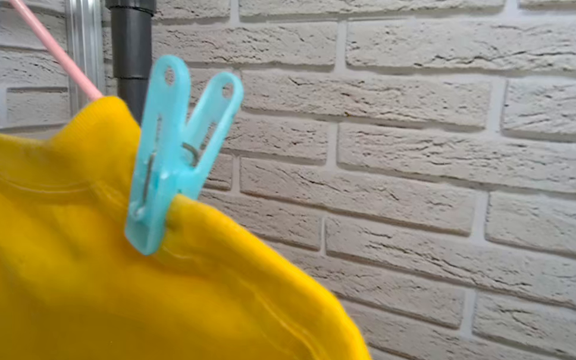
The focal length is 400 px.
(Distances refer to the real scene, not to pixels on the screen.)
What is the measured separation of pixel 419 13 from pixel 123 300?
33.9 cm

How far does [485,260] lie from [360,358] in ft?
1.090

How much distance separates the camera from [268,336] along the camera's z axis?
0.107m

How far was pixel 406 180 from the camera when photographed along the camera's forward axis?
398 millimetres

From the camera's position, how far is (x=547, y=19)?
1.054 ft

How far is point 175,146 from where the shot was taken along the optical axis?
0.377 feet

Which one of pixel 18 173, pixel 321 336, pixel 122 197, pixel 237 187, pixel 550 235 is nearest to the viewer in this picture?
pixel 321 336

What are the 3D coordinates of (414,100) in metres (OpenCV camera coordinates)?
(0.121, -0.071, 0.380)

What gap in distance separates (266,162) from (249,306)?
14.15 inches

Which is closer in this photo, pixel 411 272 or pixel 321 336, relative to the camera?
pixel 321 336

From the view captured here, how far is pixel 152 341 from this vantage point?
0.133m

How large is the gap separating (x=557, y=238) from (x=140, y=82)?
366 mm

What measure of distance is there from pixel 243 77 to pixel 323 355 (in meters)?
0.396

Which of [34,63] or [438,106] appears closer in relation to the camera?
[438,106]

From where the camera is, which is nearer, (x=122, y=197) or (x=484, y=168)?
(x=122, y=197)

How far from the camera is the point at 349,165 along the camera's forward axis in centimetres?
42.2

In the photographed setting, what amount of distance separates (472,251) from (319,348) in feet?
1.093

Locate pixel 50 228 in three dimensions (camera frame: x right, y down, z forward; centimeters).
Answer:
(-9.5, 1.8, 16.2)

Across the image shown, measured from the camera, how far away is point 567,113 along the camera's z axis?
12.98 inches

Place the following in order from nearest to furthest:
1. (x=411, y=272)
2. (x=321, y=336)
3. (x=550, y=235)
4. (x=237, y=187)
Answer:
1. (x=321, y=336)
2. (x=550, y=235)
3. (x=411, y=272)
4. (x=237, y=187)

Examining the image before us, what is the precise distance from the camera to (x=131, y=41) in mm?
275

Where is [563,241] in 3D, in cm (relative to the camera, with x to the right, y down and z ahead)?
(23.9, 5.0, 34.9)

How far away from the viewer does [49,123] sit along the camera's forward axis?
540 millimetres
